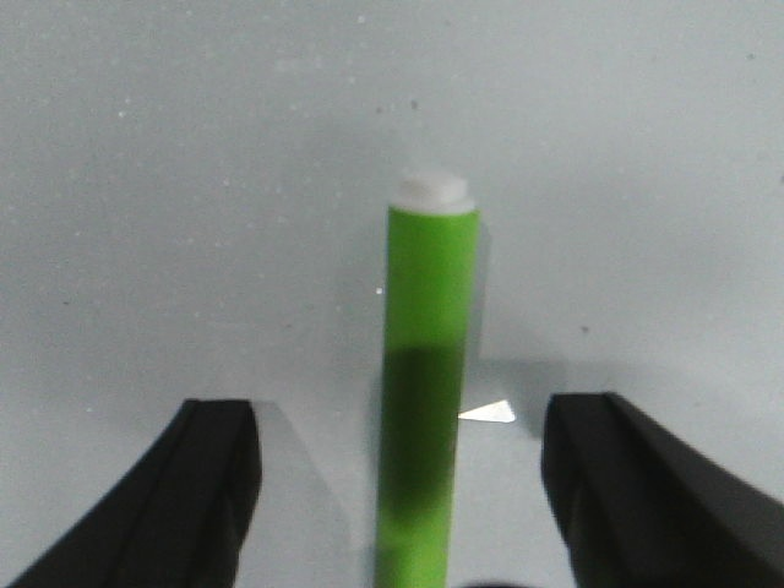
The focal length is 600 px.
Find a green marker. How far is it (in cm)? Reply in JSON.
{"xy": [434, 219], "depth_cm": 9.8}
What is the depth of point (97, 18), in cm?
10.3
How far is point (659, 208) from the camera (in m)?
0.112
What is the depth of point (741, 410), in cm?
12.3
